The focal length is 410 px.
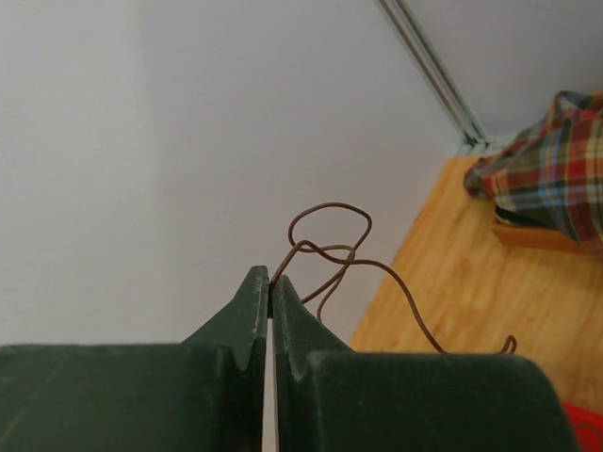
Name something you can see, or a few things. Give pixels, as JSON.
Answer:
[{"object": "thin dark-brown wire", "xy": [328, 208]}]

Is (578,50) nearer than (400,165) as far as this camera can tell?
Yes

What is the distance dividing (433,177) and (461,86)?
175 mm

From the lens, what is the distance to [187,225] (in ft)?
1.753

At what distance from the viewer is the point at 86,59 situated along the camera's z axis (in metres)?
0.449

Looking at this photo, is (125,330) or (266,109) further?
(266,109)

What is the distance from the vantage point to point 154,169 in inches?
19.83

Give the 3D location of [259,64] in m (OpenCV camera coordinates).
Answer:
(-0.061, -0.231, 0.579)

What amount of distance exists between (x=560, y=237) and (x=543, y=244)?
0.113ft

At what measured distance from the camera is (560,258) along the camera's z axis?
1.865ft

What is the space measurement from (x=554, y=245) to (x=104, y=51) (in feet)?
2.055

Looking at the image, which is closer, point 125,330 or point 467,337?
point 125,330

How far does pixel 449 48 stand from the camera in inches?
28.72

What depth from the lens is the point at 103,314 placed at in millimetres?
479

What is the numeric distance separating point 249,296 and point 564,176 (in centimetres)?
47.1

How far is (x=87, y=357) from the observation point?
33 millimetres

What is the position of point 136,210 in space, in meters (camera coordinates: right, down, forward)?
(-0.207, -0.019, 0.495)

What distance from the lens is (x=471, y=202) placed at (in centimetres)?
72.9
